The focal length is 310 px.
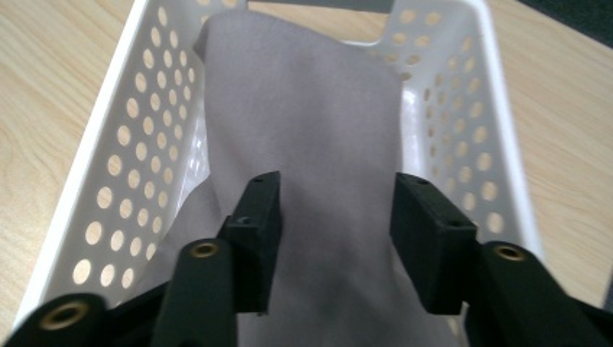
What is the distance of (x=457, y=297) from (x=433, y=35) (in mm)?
160

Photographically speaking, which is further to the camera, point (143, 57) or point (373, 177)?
point (373, 177)

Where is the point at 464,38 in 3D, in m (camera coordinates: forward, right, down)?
(0.167, 0.085, -0.073)

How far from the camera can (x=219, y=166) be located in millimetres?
179

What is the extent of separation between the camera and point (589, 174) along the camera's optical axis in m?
0.211

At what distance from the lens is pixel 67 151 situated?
0.193m

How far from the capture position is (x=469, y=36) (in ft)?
0.533

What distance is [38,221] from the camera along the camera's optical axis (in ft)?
0.578

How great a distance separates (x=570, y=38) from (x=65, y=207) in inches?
14.13

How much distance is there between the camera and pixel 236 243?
7.1 cm

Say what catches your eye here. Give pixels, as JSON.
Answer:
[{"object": "grey folded cloth", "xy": [311, 145]}]

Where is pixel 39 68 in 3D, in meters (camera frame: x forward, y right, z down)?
(0.214, -0.183, -0.073)

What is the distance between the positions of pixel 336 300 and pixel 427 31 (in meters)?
0.159

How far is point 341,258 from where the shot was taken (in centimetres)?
16.9

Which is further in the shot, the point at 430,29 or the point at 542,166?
the point at 542,166

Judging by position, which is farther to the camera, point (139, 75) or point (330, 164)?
point (330, 164)

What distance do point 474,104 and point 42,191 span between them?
9.55 inches

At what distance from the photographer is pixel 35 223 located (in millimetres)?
176
